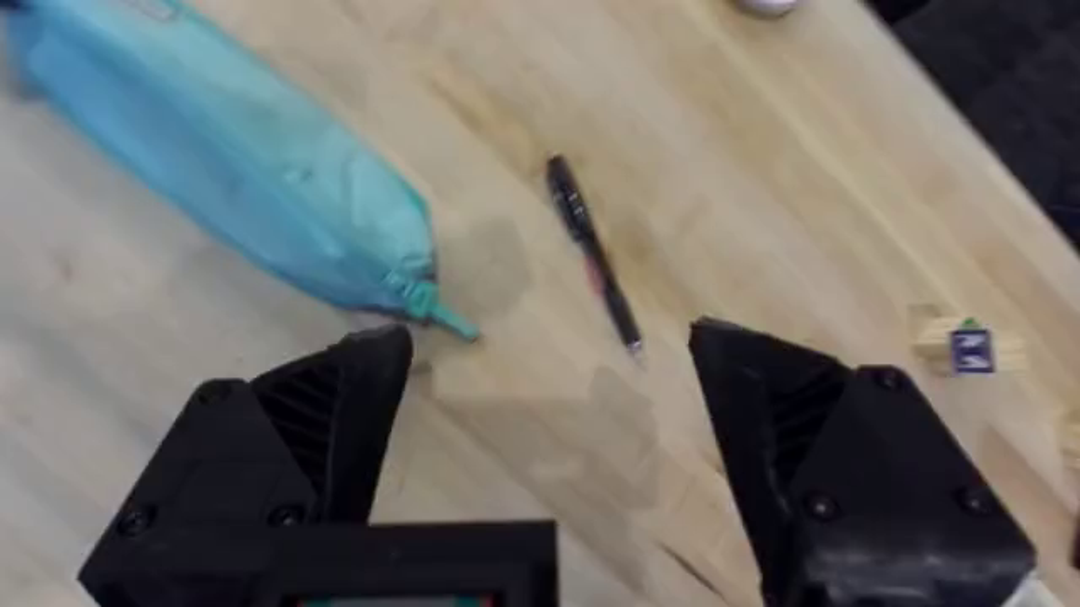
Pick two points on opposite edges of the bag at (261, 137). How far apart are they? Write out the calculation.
True size ≈ 8.4 cm
Edge pixels: (197, 221), (297, 91)
Size in the image = sqrt((297 - 197)^2 + (221 - 91)^2) = 164 px
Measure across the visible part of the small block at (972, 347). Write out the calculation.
True size ≈ 3.5 cm
Edge pixels: (972, 321), (972, 373)
Size in the image = 373 - 321 = 52 px
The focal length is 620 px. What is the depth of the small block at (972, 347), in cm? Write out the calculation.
Depth = focal length * true size / size in the image = 620 * 3.5 / 52 = 41.7 cm
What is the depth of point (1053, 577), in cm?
47.1
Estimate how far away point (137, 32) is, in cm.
24.4
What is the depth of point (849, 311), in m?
0.45
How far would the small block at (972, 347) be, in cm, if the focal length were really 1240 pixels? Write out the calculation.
Depth = focal length * true size / size in the image = 1240 * 3.5 / 52 = 83.5 cm
